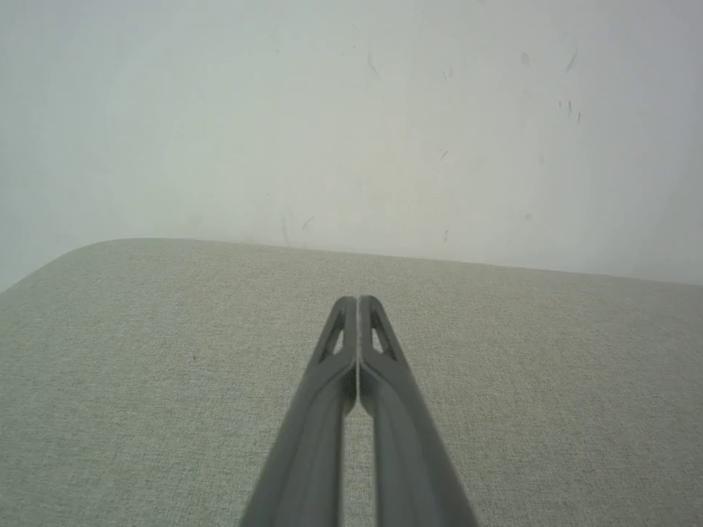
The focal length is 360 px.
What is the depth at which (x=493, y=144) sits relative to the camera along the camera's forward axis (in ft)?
1.720

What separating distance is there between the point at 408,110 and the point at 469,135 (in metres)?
0.096

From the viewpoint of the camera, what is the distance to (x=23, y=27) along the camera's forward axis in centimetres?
49.2

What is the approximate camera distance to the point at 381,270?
0.436 meters

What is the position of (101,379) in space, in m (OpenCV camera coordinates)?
(-0.180, 0.084, 0.259)

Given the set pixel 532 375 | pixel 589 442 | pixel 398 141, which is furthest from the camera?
pixel 398 141

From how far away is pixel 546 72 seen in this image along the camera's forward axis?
0.476 meters

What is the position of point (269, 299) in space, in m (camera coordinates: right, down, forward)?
(-0.080, 0.036, 0.353)

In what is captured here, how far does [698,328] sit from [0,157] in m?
0.991

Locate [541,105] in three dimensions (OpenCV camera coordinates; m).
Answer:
(0.267, -0.224, 0.495)

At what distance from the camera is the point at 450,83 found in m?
0.492

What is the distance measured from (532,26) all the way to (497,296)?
0.358 meters

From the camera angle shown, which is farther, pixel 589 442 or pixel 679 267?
pixel 679 267

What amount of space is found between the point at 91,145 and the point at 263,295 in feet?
1.394

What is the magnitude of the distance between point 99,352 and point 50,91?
466mm

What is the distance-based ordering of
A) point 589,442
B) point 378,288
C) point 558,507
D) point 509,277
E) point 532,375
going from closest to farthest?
point 558,507 → point 589,442 → point 532,375 → point 378,288 → point 509,277

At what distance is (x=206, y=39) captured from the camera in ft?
1.605

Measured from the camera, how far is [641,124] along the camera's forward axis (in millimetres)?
495

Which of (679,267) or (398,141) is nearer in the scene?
(398,141)

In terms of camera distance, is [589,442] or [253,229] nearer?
[589,442]

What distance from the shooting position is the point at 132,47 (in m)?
0.498

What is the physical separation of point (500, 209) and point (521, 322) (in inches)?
10.95

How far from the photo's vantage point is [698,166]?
1.685 feet
